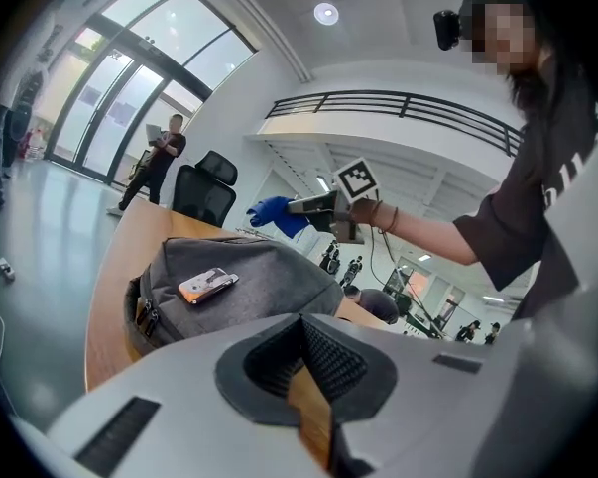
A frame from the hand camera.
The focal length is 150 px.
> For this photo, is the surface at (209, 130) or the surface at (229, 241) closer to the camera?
surface at (229, 241)
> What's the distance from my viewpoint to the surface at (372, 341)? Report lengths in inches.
2.4
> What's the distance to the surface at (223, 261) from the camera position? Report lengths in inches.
9.3
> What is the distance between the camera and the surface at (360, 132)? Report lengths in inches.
64.2
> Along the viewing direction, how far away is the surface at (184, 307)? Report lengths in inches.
5.6
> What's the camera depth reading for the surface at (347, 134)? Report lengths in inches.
67.5
